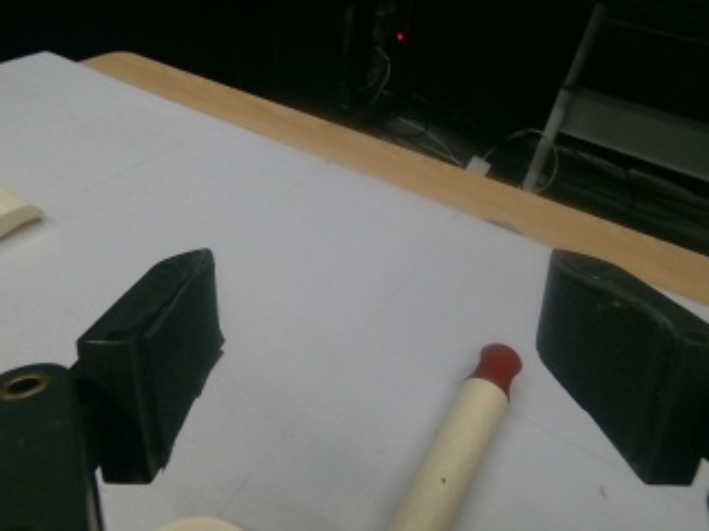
<question>From where the camera stands, is the spot at (391, 441) or the spot at (134, 74) closer?</question>
<answer>spot at (391, 441)</answer>
<question>Estimate the real-world distance between the spot at (38, 138) and the handle at (453, 443). Answer in cm. Leave out the unit.</question>
<answer>41.0</answer>
<question>how far away is the handle at (453, 443) from the camera in this shot
Answer in cm. Leave out the unit.</question>
<answer>20.9</answer>
<question>For this image, is the spot at (134, 69) less than 110 centimetres away from the camera?</question>
<answer>Yes.</answer>
